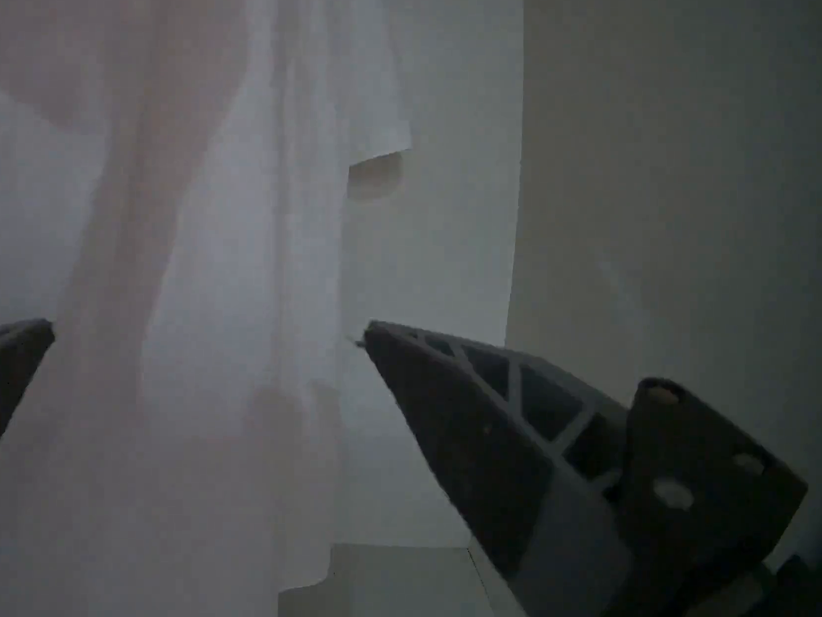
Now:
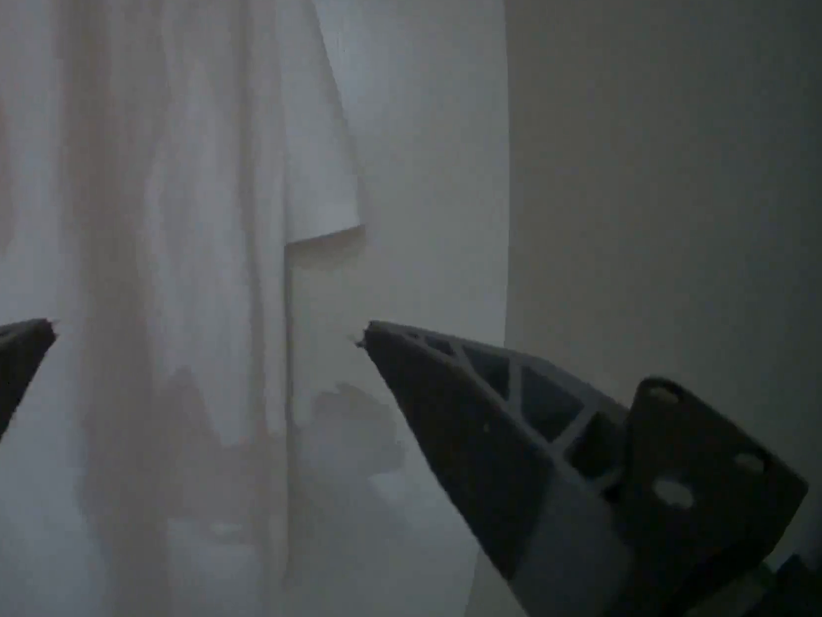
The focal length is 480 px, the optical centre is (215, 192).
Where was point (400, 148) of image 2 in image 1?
[435, 89]
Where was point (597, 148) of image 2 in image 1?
[602, 81]
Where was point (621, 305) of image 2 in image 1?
[623, 196]
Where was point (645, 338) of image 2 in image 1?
[645, 216]
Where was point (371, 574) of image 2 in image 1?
[394, 474]
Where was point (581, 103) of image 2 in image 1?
[590, 49]
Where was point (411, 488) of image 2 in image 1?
hidden
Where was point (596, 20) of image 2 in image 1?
out of view
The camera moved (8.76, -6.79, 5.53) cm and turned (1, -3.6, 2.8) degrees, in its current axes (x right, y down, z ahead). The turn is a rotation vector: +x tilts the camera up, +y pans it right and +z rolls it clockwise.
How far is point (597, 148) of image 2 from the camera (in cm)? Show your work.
Same point in image 1: (602, 81)
Lens distortion: too large to triangulate
Estimated depth ≈ 25.6 cm
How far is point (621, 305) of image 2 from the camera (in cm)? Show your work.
Same point in image 1: (623, 196)
Lens distortion: too large to triangulate
Estimated depth ≈ 23.2 cm
